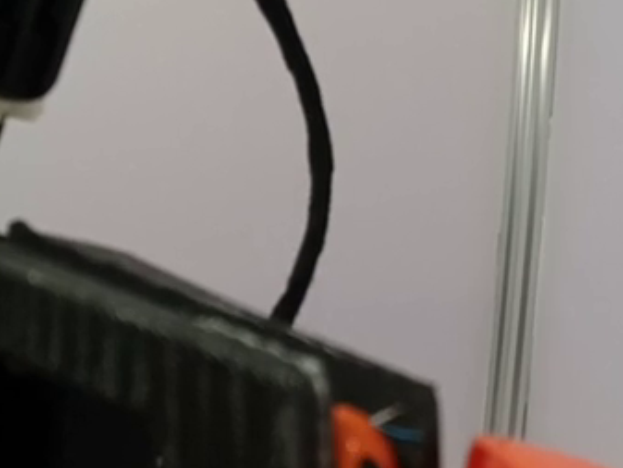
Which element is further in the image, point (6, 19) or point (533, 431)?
point (533, 431)

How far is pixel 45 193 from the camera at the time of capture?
743mm

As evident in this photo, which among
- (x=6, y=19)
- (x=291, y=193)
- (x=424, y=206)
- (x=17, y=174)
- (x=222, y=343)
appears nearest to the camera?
(x=222, y=343)

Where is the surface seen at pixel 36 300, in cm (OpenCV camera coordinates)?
(-2.7, 0.6, 9.1)

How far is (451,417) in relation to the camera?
948 millimetres

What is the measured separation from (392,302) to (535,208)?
0.593 ft

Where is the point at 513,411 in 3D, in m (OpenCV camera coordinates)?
(0.209, 0.183, 0.954)

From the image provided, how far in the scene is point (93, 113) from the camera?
2.477 ft

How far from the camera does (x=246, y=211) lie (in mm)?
825

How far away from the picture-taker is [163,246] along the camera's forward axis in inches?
31.18

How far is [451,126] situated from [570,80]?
12.9cm

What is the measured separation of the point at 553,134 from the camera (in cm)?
94.1

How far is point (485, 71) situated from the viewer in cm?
93.8

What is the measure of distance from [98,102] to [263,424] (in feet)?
2.326

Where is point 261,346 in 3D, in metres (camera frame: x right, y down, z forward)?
(-0.004, 0.010, 0.084)

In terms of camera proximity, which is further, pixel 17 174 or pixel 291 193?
pixel 291 193

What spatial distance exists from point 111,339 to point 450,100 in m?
0.858

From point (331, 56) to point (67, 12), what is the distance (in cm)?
71.0

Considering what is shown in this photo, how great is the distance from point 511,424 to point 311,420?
91.8 cm

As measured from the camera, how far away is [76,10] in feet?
0.518

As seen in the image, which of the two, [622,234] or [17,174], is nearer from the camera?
[17,174]

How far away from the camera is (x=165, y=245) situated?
2.601 feet

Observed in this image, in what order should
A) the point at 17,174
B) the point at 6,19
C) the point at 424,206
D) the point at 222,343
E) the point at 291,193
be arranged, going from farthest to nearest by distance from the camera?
the point at 424,206
the point at 291,193
the point at 17,174
the point at 6,19
the point at 222,343
